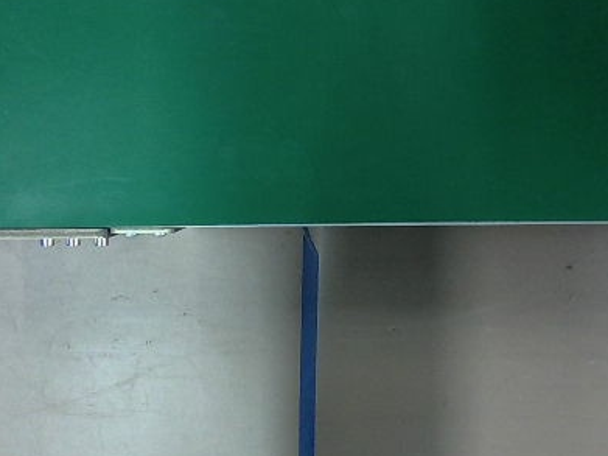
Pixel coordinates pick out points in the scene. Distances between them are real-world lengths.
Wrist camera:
Going straight from point (56, 441) to point (527, 229) covers 32.5cm.
Point (356, 251) lies at roughly 44.9cm from the camera.
A string stretched from point (159, 151) to point (16, 411) would measure 20.3cm.
Between point (76, 31) and point (56, 441), the one more in the foreground is point (76, 31).
Relative to the camera, point (159, 151) sits at a depth of 37.3cm.
The 3D distance between point (76, 31) and point (356, 251) comes to 20.3cm.
